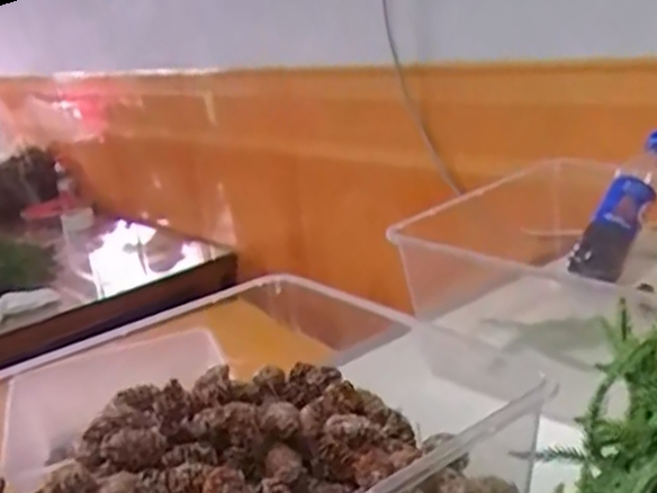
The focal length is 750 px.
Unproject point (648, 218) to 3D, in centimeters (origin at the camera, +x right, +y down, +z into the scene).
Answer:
(40.5, -3.5, 94.0)

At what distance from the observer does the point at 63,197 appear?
2.733 meters

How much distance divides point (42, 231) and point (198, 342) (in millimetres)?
1387

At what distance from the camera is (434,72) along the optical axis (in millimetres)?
1214

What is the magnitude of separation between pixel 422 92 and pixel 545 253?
0.424 meters

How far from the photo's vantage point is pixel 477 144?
1.309 metres

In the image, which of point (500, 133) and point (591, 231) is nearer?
point (591, 231)

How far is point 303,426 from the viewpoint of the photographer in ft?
1.623

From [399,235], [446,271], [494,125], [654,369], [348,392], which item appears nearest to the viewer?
[654,369]

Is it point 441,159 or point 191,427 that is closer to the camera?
point 191,427

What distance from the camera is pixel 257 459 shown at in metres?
0.479

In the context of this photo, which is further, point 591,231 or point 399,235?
point 591,231

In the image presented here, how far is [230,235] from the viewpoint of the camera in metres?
2.939

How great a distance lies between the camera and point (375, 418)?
529mm

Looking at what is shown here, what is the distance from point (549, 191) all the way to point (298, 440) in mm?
515

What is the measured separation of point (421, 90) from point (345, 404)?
806mm

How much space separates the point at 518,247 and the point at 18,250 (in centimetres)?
146.0

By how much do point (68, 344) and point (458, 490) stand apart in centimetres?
146.3

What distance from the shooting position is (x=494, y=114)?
4.193 ft

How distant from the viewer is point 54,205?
2.621 metres

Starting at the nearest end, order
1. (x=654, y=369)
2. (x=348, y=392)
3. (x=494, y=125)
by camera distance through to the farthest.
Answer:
(x=654, y=369) → (x=348, y=392) → (x=494, y=125)

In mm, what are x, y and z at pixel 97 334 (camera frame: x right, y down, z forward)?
(-510, 195, 1663)

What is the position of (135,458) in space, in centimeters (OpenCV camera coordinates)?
(-12.2, 13.5, 47.8)
